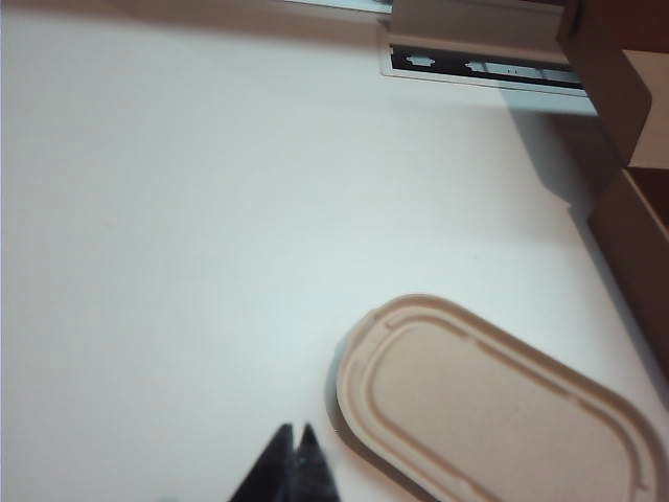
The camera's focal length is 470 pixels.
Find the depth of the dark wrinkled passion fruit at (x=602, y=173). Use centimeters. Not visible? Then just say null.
null

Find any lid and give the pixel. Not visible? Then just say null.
(x=491, y=402)

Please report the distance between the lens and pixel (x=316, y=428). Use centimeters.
27.8

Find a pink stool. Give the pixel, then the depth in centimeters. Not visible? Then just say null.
null

